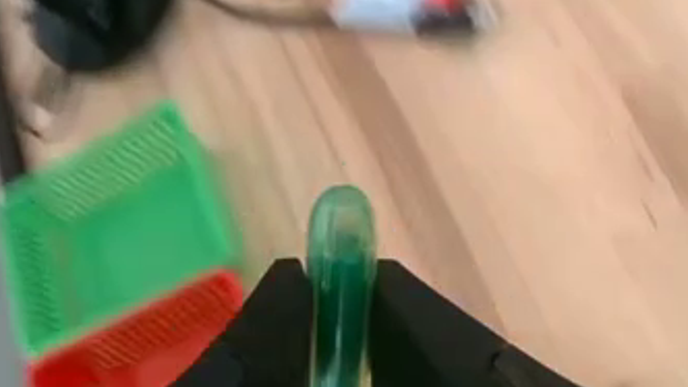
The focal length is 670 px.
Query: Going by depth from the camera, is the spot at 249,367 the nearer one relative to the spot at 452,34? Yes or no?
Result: Yes
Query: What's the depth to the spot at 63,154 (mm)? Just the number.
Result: 494
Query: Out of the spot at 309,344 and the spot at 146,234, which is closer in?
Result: spot at 309,344
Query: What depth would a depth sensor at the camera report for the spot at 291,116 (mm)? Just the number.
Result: 444
